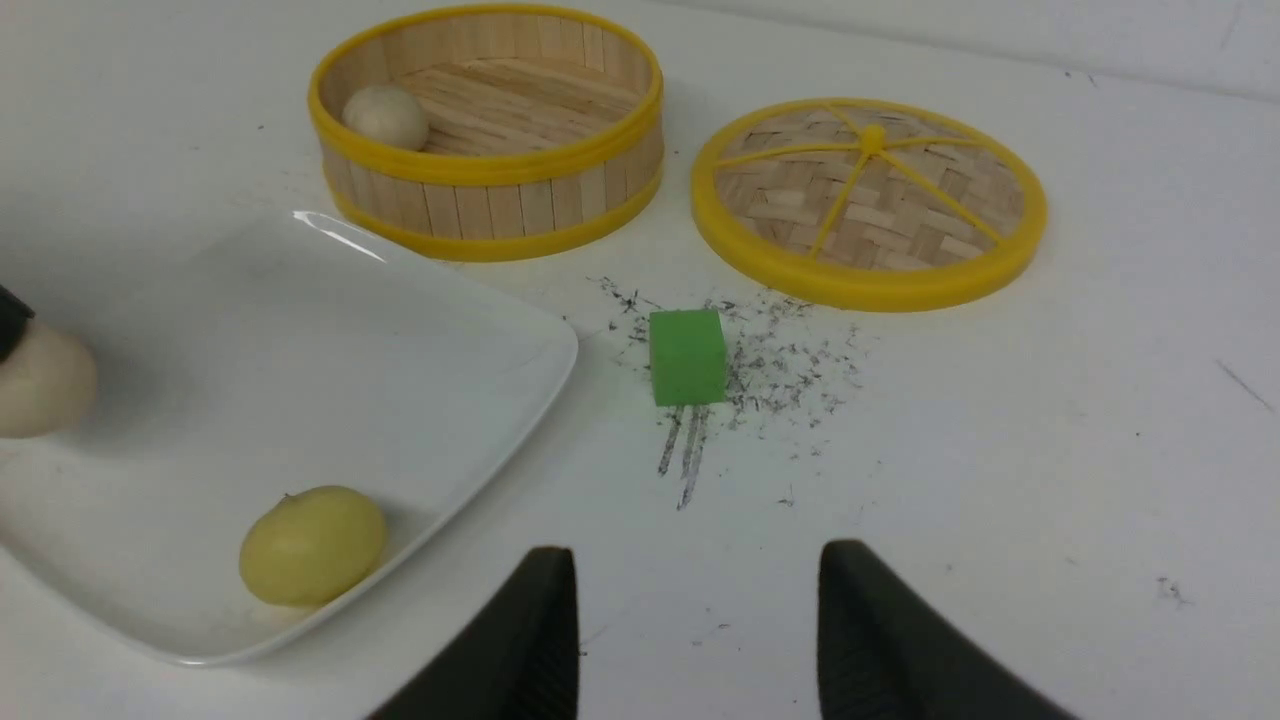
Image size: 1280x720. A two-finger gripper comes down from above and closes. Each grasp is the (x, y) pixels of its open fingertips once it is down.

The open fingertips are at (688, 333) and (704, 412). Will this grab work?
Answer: Yes

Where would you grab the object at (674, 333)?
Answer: [[628, 371], [742, 371]]

